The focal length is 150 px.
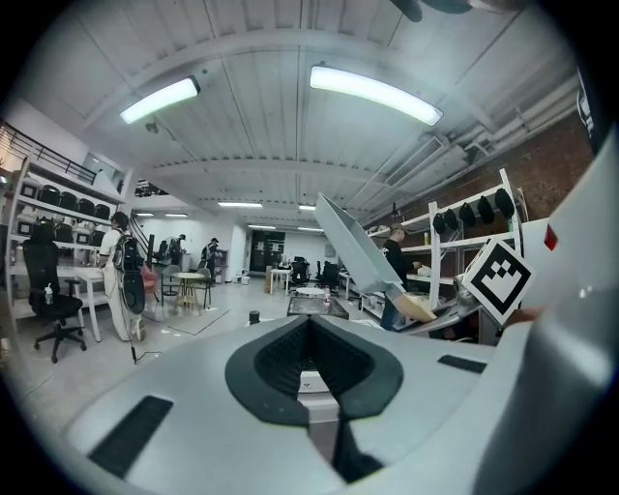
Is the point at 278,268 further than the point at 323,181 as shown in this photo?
Yes

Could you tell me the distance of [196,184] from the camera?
124.65 inches

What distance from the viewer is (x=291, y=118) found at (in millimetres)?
1537

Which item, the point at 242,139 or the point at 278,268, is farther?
the point at 278,268

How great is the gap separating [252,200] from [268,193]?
832 mm

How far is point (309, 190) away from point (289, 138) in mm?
1765

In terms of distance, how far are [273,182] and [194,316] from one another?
3.284 metres

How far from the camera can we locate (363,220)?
500.6 centimetres

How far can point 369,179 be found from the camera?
2481 mm

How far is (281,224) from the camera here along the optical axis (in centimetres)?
503.5

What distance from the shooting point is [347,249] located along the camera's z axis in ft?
0.792

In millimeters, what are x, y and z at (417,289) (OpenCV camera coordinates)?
(1906, 777, 2158)

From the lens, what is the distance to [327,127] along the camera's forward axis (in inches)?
65.19

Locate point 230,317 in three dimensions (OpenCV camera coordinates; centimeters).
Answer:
(-149.2, 138.5, 243.1)

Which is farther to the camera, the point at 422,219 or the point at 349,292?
the point at 349,292

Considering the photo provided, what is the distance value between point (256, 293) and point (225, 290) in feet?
3.303

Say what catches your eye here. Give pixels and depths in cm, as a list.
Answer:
- pan (353, 246): 23.0 cm

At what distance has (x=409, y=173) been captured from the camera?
6.397 feet
